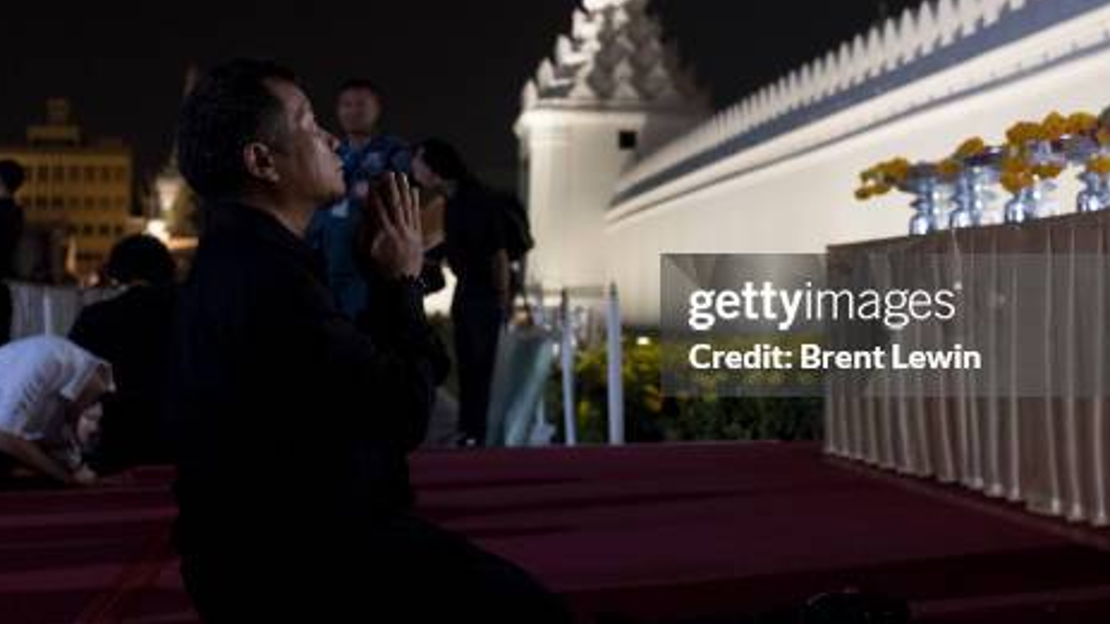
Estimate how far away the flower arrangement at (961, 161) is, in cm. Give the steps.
Endpoints: (940, 174), (984, 141)
Physical size: about 21.2 cm
Apparent size = sqrt((984 - 940)^2 + (174 - 141)^2) = 55 px
Focal length: about 1860 px
Distance = focal length * physical size / apparent size = 1860 * 21.2 / 55 = 716.9 cm
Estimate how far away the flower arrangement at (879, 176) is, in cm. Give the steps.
Endpoints: (856, 186), (910, 170)
Physical size: about 24.3 cm
Apparent size = sqrt((910 - 856)^2 + (186 - 170)^2) = 56 px
Distance = focal length * physical size / apparent size = 1860 * 24.3 / 56 = 807.1 cm
